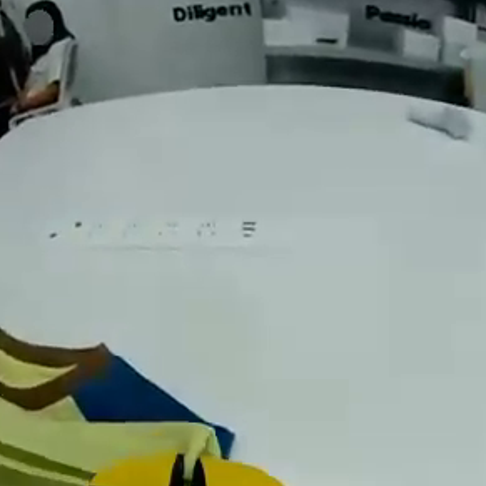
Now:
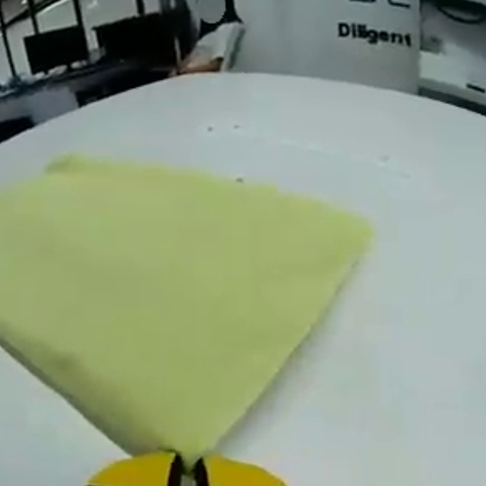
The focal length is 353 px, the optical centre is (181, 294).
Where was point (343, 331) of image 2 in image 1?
out of view
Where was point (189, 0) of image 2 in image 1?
[18, 26]
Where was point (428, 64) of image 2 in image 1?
[273, 30]
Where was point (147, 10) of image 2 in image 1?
out of view
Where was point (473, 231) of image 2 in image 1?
[362, 323]
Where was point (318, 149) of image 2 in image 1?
[172, 241]
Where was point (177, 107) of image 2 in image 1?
[16, 193]
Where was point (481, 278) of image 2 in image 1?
[375, 401]
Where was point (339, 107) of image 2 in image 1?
[187, 143]
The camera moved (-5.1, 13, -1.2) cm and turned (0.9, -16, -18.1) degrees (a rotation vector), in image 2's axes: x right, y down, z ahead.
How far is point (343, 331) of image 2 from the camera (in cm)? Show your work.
In image 1: out of view, so can't triangulate
Estimated depth ≈ 16.4 cm
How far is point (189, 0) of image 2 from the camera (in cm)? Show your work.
In image 1: (18, 26)
Lens distortion: too large to triangulate
Estimated depth ≈ 181.2 cm
